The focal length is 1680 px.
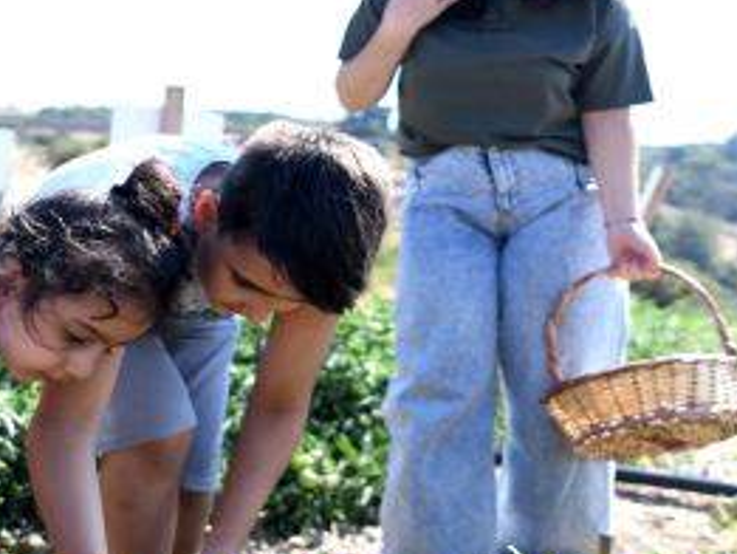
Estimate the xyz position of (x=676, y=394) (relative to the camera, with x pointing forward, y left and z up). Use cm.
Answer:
(312, -56, -21)

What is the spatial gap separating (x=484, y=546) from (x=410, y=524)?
147mm

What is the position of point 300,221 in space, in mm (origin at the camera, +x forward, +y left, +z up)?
(2324, 94, 76)

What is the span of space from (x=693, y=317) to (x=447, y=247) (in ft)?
28.4

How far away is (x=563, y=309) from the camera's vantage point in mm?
3358

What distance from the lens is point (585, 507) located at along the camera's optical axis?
3.40 metres

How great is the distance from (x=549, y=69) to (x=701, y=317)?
8.96 metres

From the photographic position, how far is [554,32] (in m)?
3.28

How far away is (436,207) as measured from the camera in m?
3.36

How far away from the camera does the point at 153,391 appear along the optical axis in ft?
9.39

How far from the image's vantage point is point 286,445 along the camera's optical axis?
290 cm

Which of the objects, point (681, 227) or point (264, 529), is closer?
point (264, 529)

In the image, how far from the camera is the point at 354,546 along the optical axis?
449 cm

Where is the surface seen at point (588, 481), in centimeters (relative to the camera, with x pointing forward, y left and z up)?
(341, -44, -41)

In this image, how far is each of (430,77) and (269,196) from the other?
3.36ft

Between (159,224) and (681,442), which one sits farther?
(681,442)

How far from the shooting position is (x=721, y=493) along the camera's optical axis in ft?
18.1

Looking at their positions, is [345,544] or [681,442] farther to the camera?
[345,544]

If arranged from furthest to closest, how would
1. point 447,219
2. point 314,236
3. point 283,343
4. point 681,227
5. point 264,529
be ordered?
point 681,227 > point 264,529 > point 447,219 > point 283,343 > point 314,236

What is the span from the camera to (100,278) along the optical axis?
220 cm

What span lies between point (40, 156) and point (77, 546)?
993 inches

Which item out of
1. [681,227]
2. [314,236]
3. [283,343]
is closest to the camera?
[314,236]

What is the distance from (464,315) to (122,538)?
2.67ft
